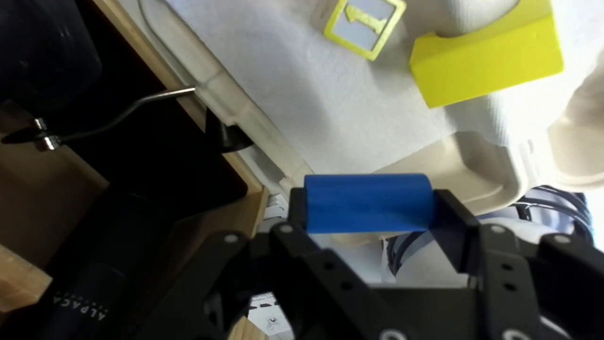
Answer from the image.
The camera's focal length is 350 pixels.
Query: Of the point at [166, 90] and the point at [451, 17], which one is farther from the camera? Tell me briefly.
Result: The point at [166, 90].
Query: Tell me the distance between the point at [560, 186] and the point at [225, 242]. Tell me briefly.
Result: The distance is about 21.8 centimetres.
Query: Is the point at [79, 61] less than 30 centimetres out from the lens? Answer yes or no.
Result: Yes.
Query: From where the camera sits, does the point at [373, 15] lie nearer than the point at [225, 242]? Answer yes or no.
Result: No.
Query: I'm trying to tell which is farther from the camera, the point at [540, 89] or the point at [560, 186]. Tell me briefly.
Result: The point at [560, 186] is further away.
